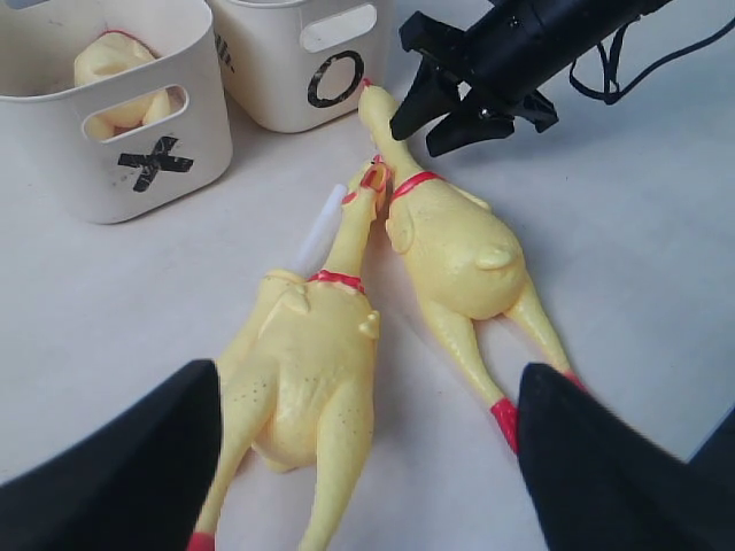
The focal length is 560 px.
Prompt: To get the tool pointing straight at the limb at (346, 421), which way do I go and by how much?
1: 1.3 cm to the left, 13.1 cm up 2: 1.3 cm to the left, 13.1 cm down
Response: 2

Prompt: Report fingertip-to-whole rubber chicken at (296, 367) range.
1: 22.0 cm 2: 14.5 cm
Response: 1

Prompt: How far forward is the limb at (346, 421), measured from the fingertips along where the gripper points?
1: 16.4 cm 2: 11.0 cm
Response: 1

